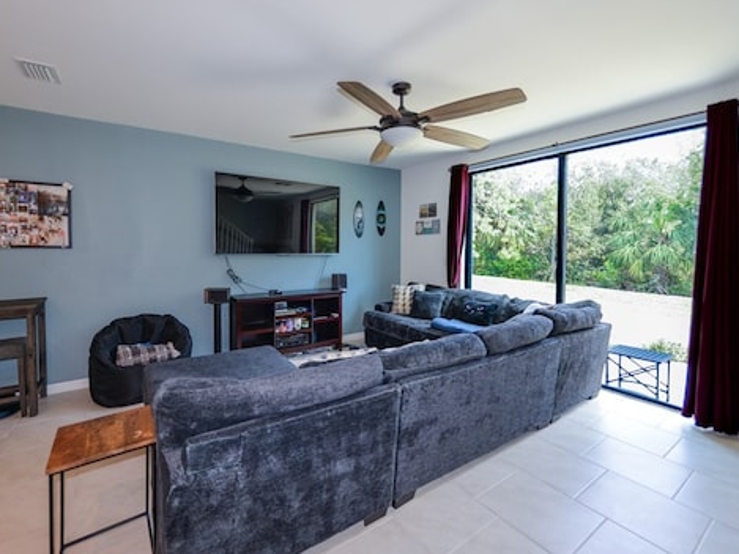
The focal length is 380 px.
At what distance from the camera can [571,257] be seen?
398cm

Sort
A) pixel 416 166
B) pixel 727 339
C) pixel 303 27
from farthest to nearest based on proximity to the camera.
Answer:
pixel 416 166 > pixel 727 339 > pixel 303 27

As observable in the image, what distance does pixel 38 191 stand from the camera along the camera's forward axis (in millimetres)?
3065

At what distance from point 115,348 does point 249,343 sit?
4.27ft

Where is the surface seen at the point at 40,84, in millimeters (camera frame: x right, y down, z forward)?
(-2347, -1378, 2500)

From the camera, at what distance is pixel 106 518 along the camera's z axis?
73.0 inches

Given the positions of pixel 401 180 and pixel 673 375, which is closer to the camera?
pixel 673 375

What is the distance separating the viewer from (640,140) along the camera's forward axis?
11.3 ft

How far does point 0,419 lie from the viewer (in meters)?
2.73

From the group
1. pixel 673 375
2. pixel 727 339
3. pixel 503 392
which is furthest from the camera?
pixel 673 375

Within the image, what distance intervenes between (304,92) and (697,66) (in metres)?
2.65

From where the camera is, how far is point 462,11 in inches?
72.6

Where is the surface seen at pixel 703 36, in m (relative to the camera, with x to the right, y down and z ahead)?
(1.88, -1.37, 2.17)

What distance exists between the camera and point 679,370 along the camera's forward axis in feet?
11.9

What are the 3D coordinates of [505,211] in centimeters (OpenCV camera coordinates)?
(165, -82, 470)

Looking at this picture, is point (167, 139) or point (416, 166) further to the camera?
point (416, 166)

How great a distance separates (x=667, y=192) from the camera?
332cm

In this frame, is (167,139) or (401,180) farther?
(401,180)

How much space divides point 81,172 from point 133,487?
274cm

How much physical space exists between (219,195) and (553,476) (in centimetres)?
376

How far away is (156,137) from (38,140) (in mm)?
935

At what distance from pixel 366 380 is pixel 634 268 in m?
3.07

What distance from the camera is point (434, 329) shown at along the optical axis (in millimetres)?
4080
